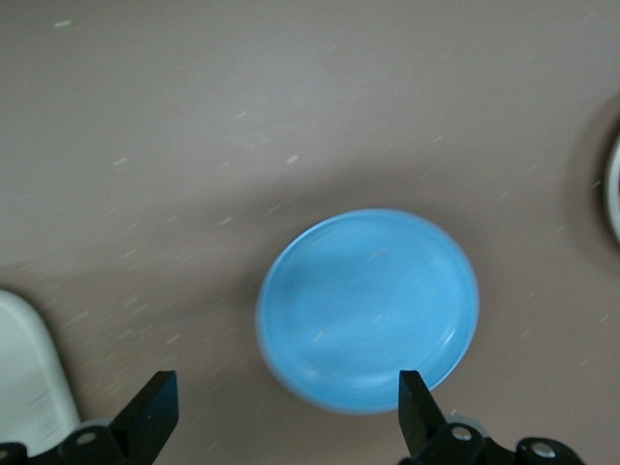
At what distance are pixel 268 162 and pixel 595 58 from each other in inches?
11.81

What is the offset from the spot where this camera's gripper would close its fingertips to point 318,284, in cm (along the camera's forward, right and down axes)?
(18.7, 1.5, -1.8)

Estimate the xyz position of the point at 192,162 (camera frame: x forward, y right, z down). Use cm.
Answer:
(32.8, -10.6, -6.5)

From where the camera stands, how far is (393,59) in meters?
0.318

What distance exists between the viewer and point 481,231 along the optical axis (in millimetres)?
357

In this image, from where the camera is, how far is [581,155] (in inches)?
13.59

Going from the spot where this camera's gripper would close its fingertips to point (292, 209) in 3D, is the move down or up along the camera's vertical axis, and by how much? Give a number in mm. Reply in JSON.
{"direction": "up", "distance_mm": 87}

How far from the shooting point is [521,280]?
1.216 feet

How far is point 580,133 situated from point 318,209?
250 millimetres

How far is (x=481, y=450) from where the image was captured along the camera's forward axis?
9.7 centimetres

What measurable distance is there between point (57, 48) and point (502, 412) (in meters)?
0.547

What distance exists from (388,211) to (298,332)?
143 mm

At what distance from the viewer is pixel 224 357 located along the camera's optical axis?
37.3 cm

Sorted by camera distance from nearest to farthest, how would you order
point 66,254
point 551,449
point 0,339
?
point 551,449 → point 0,339 → point 66,254

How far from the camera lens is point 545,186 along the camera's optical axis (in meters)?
0.350

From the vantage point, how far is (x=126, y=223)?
33.8 centimetres

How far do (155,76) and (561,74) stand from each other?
0.351 metres

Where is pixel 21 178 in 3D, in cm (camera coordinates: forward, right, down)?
(32.4, -25.4, -5.0)

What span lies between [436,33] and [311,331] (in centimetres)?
28.8

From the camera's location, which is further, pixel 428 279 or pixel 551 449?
pixel 428 279

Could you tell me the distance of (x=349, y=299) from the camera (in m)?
0.357

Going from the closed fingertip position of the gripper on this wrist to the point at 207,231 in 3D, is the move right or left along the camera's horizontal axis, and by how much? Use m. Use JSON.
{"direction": "left", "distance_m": 0.086}

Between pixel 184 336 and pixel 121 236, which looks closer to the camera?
pixel 121 236

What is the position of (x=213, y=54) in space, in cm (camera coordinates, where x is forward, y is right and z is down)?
(31.0, -8.3, -15.1)

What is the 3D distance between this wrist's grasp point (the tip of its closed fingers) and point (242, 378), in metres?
0.238

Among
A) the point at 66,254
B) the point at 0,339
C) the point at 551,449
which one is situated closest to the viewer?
the point at 551,449

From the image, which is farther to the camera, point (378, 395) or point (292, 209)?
point (378, 395)
